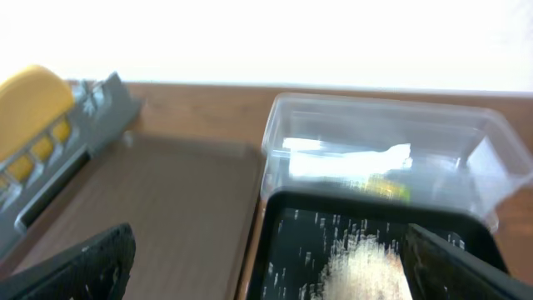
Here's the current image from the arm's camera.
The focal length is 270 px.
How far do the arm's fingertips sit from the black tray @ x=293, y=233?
roughly 29.0 centimetres
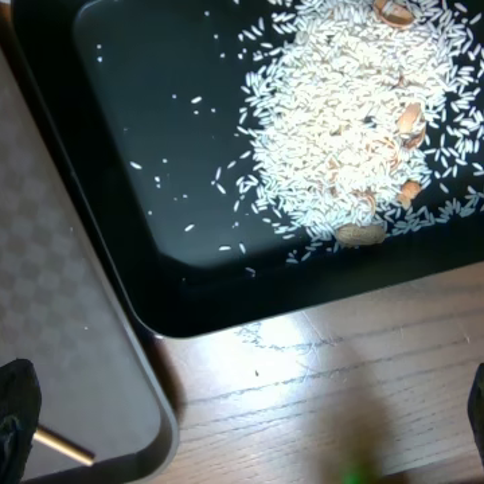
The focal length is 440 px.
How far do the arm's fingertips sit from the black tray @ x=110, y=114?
roughly 19.3 centimetres
